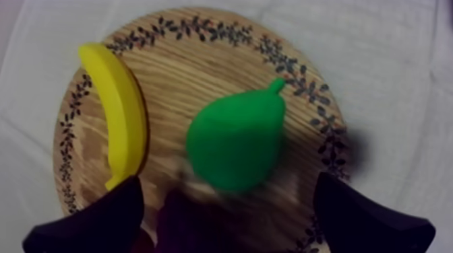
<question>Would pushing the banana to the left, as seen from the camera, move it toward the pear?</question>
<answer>no</answer>
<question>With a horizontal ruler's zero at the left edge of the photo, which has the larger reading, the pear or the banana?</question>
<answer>the pear</answer>
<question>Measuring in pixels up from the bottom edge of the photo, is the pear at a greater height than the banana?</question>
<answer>no</answer>
